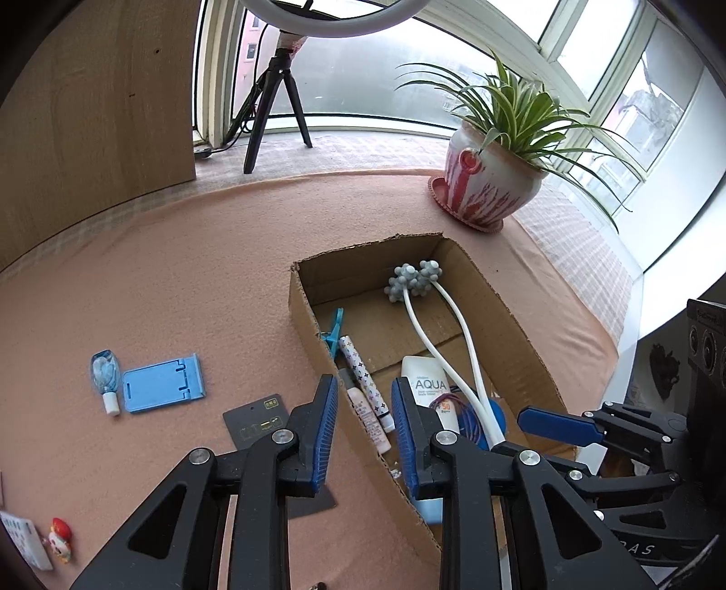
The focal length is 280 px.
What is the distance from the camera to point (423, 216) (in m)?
0.392

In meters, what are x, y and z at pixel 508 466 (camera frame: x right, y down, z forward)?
(0.043, 0.047, 0.066)

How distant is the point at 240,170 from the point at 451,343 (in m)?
0.375

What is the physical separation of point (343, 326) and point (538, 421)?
0.178 metres

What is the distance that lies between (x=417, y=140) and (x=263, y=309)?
0.590 meters

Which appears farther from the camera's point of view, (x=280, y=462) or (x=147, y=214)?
(x=147, y=214)

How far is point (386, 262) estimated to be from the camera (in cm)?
25.9

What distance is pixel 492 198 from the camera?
34.6 centimetres

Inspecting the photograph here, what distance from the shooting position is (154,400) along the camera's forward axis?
0.537 ft

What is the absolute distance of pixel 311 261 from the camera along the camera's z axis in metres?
0.207

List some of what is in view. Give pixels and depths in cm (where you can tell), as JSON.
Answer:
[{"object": "patterned tube", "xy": [365, 386], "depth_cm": 20.2}, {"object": "dark card", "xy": [259, 420], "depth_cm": 19.1}, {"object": "tripod", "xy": [264, 107], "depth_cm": 29.7}, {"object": "small blue bottle", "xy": [107, 377]}, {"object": "blue phone stand", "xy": [164, 384], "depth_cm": 17.3}, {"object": "small figurine", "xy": [59, 540]}]

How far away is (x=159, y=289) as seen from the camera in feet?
0.719

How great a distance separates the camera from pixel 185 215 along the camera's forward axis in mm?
275

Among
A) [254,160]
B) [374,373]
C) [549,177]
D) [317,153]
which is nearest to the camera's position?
[374,373]

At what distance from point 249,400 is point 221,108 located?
44.0 cm

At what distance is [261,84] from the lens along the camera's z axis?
28.4 centimetres

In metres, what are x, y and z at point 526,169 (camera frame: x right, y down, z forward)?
(0.219, -0.191, 0.297)

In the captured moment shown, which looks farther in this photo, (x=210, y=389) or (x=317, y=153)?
(x=317, y=153)
